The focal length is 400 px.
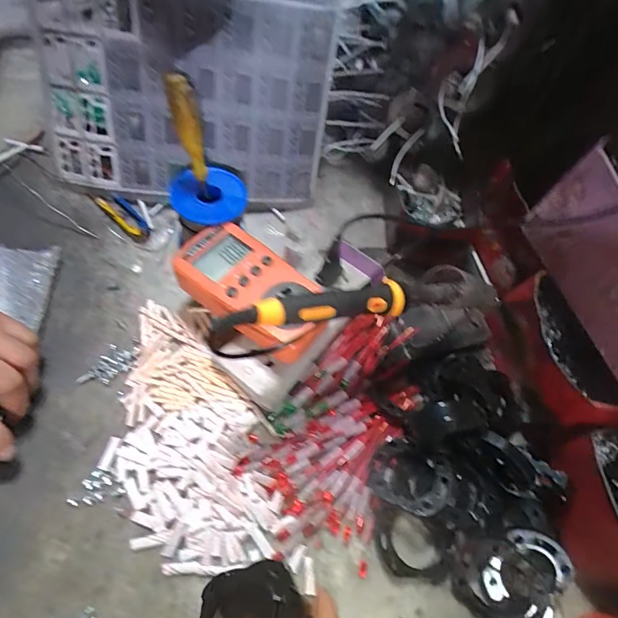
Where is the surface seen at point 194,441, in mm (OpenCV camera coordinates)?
(-87, 100, 306)

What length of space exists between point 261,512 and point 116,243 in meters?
0.28

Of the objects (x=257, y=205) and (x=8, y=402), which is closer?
(x=8, y=402)

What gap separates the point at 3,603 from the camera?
24.7 cm

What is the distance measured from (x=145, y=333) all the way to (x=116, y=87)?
0.701ft

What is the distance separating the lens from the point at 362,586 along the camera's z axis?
28.0 centimetres

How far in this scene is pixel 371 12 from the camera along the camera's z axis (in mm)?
385

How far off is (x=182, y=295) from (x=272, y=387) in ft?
0.42

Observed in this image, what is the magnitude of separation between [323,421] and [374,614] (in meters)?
0.13

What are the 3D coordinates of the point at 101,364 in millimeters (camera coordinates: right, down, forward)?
(-166, 44, 323)

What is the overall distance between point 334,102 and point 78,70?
0.24 metres

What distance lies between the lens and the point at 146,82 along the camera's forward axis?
34.9cm

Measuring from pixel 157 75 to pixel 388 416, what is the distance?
34.9 cm

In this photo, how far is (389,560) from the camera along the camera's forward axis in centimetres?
28.2

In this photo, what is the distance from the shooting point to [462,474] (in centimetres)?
32.1

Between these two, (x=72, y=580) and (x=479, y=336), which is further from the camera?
(x=479, y=336)

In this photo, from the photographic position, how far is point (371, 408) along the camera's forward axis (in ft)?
1.09

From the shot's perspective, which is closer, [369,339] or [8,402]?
[8,402]

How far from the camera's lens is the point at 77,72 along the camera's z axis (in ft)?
1.15

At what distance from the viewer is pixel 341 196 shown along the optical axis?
47.6cm

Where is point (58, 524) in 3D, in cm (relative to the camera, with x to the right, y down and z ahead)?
(-16.7, 14.4, 26.9)

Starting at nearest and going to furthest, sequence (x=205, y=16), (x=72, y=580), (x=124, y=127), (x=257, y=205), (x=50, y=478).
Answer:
(x=72, y=580) → (x=50, y=478) → (x=205, y=16) → (x=124, y=127) → (x=257, y=205)

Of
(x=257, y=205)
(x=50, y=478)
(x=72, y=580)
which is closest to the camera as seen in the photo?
(x=72, y=580)
